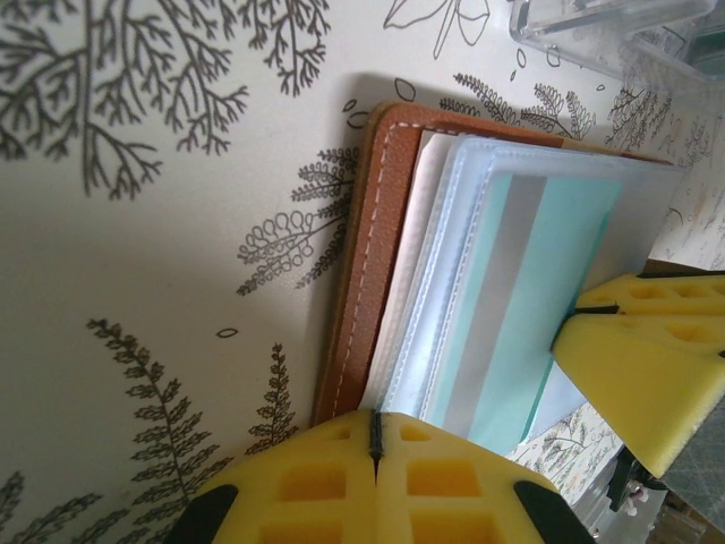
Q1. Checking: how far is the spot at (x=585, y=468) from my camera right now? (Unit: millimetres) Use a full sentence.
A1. The range from the camera to the spot at (x=585, y=468) is 274 millimeters.

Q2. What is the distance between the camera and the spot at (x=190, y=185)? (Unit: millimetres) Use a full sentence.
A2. The distance between the lens and the spot at (x=190, y=185) is 56 millimeters.

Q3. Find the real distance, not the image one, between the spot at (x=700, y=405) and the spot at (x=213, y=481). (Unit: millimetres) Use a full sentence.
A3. distance from the spot at (x=700, y=405) to the spot at (x=213, y=481) is roughly 104 millimeters

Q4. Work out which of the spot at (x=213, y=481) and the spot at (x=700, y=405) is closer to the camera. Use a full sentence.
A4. Out of the spot at (x=213, y=481) and the spot at (x=700, y=405), closest to the camera is the spot at (x=213, y=481).

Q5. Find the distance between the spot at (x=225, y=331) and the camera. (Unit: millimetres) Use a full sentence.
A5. From where the picture was taken, the spot at (x=225, y=331) is about 67 millimeters away.

